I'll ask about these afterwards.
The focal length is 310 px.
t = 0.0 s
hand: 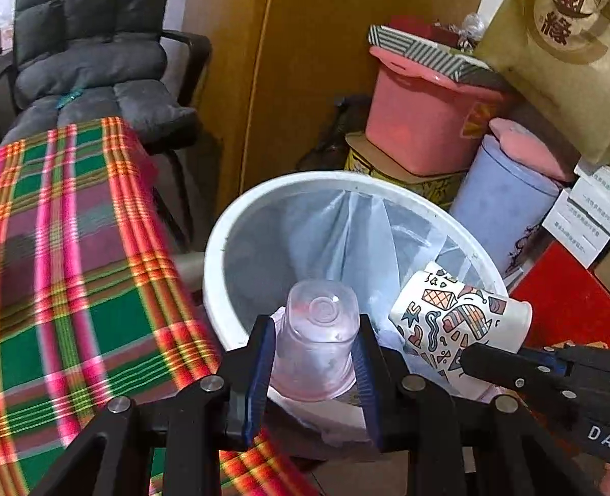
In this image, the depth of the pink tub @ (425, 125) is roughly 49.0 cm.
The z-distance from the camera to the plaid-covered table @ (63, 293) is 15.7 cm.
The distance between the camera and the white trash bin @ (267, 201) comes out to 26.6 cm.
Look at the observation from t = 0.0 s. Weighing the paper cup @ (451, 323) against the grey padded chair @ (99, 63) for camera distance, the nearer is the paper cup.
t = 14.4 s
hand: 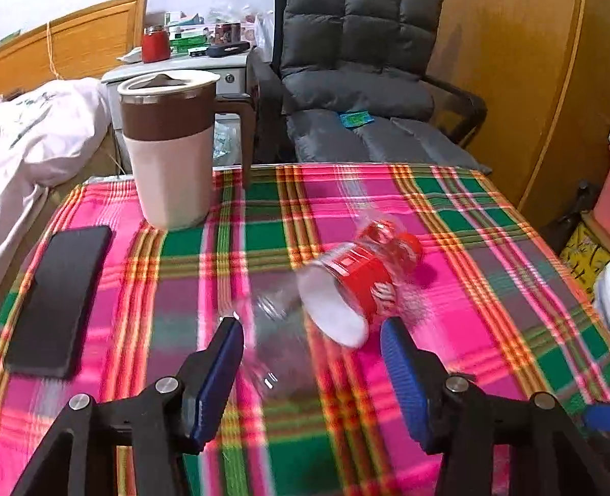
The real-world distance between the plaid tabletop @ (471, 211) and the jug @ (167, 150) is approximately 33.0 cm.
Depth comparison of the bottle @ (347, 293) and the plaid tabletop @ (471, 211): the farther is the plaid tabletop.
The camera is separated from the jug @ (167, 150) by 22.2 cm.
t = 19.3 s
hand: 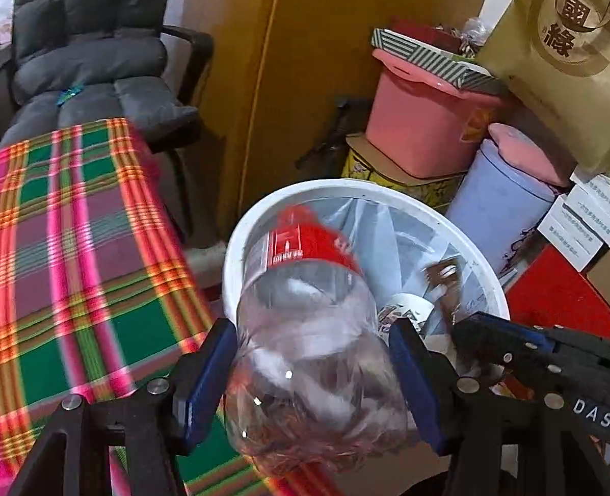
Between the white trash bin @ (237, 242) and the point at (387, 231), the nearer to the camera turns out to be the white trash bin @ (237, 242).
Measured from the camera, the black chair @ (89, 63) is 49.8 cm away.
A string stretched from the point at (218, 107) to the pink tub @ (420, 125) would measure 41.6 cm.
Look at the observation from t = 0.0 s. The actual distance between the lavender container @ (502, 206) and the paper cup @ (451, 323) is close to 42.7 cm.
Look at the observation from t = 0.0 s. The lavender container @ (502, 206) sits 47.2 cm from the camera.
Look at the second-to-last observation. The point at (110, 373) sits 16.8 cm from the camera.
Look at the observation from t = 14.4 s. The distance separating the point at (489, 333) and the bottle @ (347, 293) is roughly 13.7 cm.
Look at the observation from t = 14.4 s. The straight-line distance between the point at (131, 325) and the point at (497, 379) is 26.7 cm.
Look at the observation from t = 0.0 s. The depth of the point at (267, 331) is 10.5 cm.
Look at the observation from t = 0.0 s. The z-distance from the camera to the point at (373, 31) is 47.6 cm.
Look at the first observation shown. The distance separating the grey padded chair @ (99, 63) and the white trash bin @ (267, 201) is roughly 64.9 cm.
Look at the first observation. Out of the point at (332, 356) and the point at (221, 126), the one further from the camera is the point at (221, 126).
